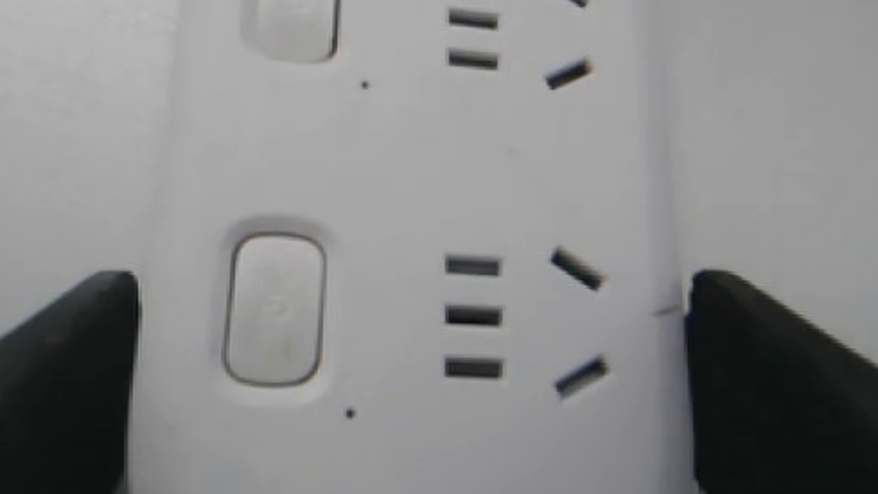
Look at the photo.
The arm brings its fingertips to the power strip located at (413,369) by translating the gripper 0 centimetres left, 1 centimetre up and 1 centimetre back.
